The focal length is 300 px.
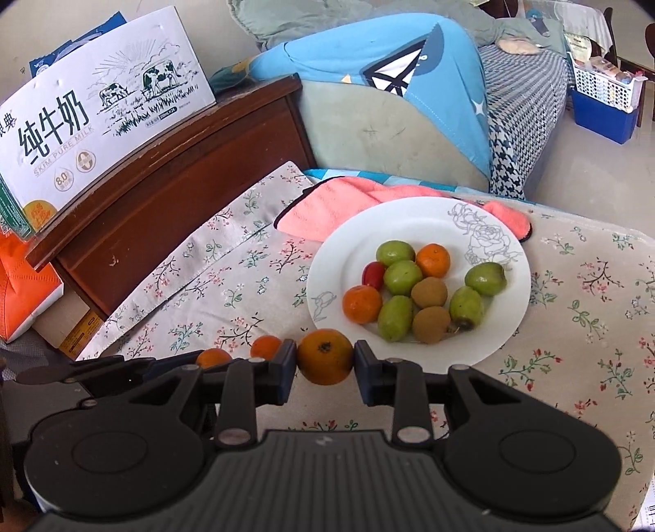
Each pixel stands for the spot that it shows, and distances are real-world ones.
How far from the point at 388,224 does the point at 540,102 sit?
0.722 m

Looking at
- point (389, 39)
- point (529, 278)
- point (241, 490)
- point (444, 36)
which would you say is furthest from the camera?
point (389, 39)

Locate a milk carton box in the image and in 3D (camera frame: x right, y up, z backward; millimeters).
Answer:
(102, 123), at (-305, 210, -300)

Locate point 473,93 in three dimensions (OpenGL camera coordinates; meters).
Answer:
(0.178, 0.217, -0.283)

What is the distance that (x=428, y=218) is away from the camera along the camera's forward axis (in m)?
0.303

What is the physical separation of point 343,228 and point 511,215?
18.1 cm

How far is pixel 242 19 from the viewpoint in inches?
21.41

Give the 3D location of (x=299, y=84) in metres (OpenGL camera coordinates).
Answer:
(-0.040, 0.321, -0.439)

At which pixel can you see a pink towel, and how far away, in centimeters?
(328, 205), 36.1 centimeters

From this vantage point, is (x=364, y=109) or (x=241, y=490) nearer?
(x=241, y=490)

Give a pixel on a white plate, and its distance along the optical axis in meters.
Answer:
[450, 217], 0.291 meters

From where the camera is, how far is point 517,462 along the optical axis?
42mm

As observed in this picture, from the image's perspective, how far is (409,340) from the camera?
0.221 metres

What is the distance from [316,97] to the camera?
0.439 metres

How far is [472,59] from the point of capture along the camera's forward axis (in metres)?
0.256

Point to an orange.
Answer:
(324, 357)

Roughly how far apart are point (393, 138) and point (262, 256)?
24.8 cm

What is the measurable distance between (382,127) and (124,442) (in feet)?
1.470

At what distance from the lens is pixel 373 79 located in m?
0.343

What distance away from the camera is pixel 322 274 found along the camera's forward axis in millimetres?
289
